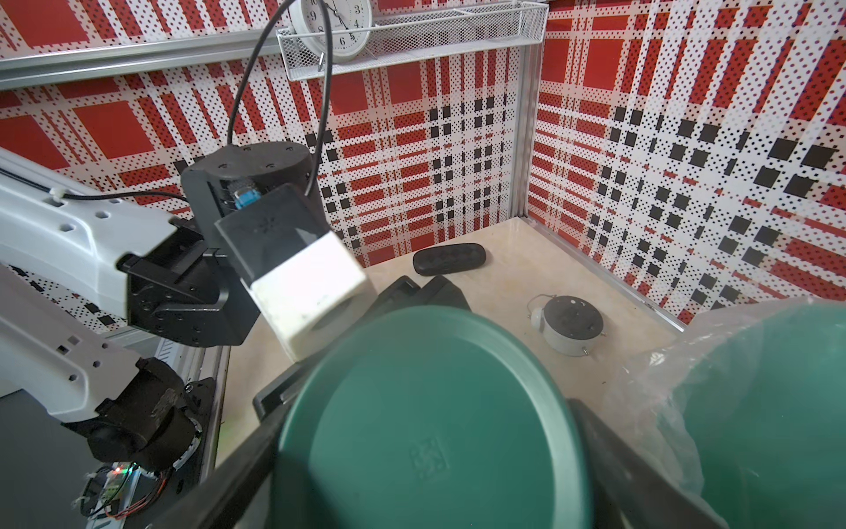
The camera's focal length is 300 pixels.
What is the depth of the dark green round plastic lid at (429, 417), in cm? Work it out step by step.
Real size ~ 7.6 cm
Opposite edges: (288, 417), (570, 417)
Size in pixels = 570 - 288 = 282 px
Distance from the camera = focal length * real size / size in pixels = 300 * 7.6 / 282 = 8.1 cm
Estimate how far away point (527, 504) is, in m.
0.074
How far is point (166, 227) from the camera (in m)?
0.224
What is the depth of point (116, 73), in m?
0.413
